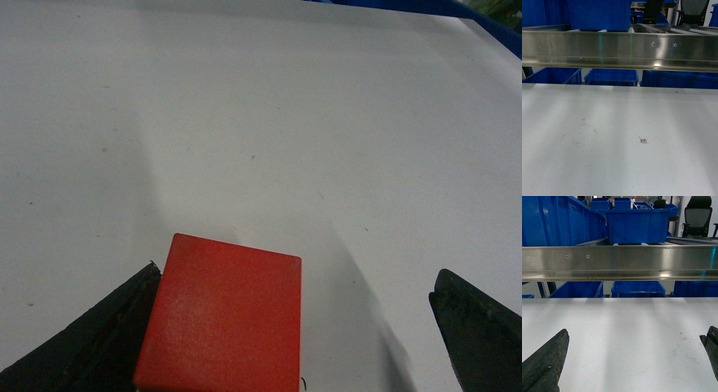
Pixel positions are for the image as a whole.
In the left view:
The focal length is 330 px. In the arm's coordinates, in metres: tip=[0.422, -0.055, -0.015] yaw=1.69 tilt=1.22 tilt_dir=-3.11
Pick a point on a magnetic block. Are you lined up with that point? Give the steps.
Magnetic block: pixel (218, 319)
Going straight down, the gripper lands at: (297, 277)
Gap right in the image: about -0.024 m
Gap up in the image: about -0.019 m
Image right, in the arm's axes = (cos(yaw), sin(yaw)) = (cos(1.69), sin(1.69)) = (-0.119, 0.993)
Image up, in the arm's axes = (-sin(yaw), cos(yaw)) = (-0.993, -0.119)
Move = gap right * image right + gap up * image up = -0.024 * (-0.119, 0.993) + (-0.019) * (-0.993, -0.119) = (0.022, -0.022) m
Target = tip + move = (0.422, -0.055) + (0.022, -0.022) = (0.444, -0.077) m
Distance to move = sqrt(0.022^2 + (-0.022)^2) = 0.031 m
Lined up (within 0.02 m)? 0.031 >= 0.02, so no
